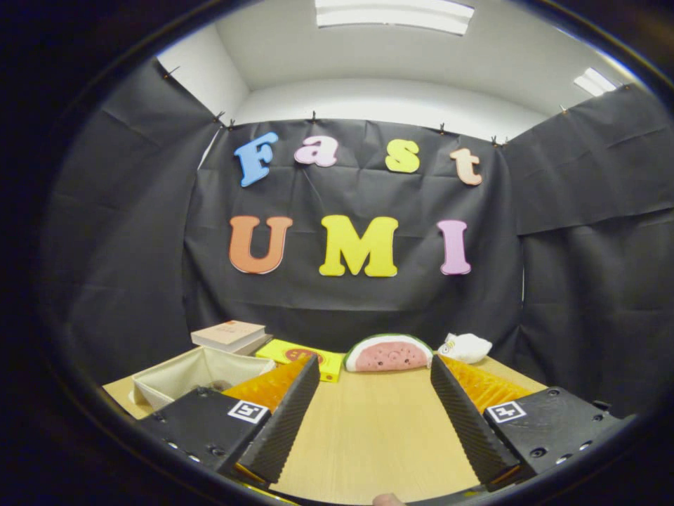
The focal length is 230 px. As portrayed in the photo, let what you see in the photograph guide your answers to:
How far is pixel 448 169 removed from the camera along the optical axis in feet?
3.48

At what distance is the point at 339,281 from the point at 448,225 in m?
0.61

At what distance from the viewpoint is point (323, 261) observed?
3.442 feet

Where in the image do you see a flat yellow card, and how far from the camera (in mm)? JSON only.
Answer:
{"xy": [293, 353], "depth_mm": 682}

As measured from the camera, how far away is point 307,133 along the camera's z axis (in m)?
1.16

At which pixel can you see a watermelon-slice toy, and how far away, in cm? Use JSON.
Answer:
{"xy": [387, 353], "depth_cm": 64.6}

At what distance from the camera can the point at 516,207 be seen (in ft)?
3.17

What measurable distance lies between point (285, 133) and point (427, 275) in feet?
4.04

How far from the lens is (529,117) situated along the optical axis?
3.366 ft

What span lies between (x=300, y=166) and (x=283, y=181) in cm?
12.9

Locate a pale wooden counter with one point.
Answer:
(377, 436)

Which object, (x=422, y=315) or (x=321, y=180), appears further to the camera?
(x=321, y=180)

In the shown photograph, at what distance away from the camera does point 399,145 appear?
3.603 ft

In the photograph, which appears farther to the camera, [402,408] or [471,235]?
[471,235]

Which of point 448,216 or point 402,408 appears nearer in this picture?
point 402,408

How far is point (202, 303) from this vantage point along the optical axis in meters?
1.02

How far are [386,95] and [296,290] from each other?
1552 mm

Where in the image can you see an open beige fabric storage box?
(198, 376)

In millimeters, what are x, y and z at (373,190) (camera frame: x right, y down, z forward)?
(168, -357, 1069)

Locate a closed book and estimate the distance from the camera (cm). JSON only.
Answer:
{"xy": [229, 335], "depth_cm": 67.1}

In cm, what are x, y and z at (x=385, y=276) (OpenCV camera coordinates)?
(22.1, 12.4, 101.4)

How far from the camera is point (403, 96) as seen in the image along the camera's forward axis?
118.0 cm
